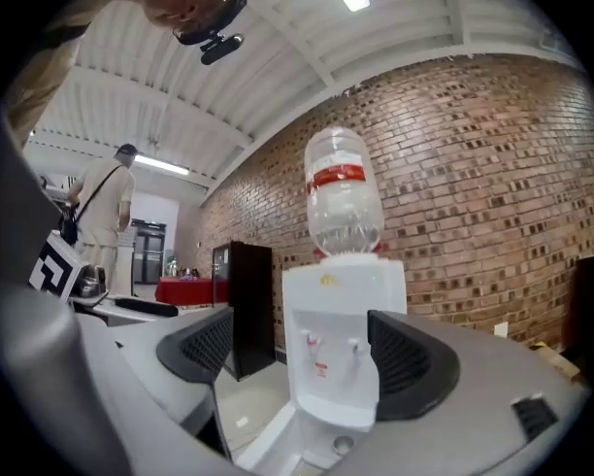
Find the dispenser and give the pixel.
(341,345)

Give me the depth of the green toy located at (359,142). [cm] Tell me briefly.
The camera can't see the green toy from here.

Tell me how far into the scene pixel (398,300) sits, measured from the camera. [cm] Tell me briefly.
The camera depth at pixel (398,300) is 22.5 cm.

